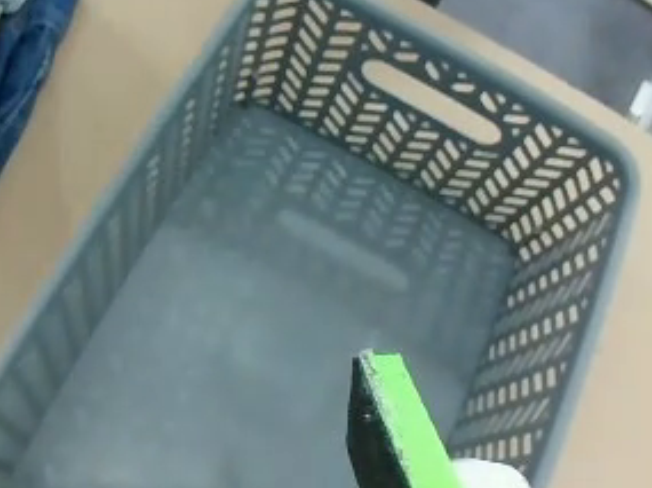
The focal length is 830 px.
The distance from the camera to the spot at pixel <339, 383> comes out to 46.2 cm.
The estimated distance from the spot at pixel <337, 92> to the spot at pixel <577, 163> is 14.1 cm.
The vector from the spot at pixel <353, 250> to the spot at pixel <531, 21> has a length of 124.1 cm.
